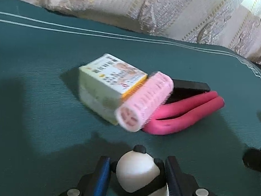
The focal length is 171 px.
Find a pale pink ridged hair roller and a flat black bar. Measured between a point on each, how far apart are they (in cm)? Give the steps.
Pale pink ridged hair roller: at (144, 102), depth ≈ 14.1 cm
Flat black bar: at (191, 87), depth ≈ 20.7 cm
Difference across the image ≈ 6.7 cm
Depth difference = 20.7 − 14.1 = 6.6 cm
Total distance = √(difference across the image² + depth difference²) = √(6.7² + 6.6²) = 9.4 cm
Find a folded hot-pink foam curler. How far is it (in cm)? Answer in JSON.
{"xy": [187, 116], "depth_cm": 18.6}
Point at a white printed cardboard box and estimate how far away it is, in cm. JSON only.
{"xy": [112, 84], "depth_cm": 14.5}
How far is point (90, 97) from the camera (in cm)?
16.5
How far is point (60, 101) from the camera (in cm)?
17.4
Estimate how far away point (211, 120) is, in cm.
21.5
